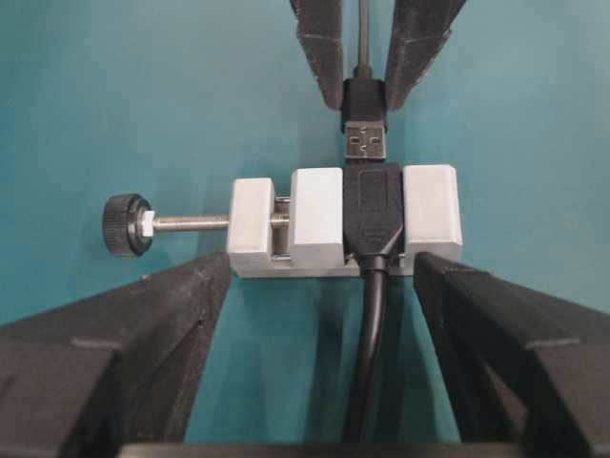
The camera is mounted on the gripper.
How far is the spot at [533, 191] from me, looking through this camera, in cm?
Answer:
I'd estimate 18.2 cm.
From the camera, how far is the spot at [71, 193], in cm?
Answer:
About 20.5 cm.
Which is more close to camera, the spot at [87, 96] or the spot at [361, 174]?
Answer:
The spot at [361, 174], it seems.
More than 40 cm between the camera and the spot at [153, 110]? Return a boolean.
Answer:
false
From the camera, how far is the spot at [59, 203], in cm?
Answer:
Somewhere near 20.4 cm.
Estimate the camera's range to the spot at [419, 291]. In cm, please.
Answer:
Close to 15.9 cm.
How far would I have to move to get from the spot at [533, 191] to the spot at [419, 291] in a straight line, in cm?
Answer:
roughly 5.3 cm
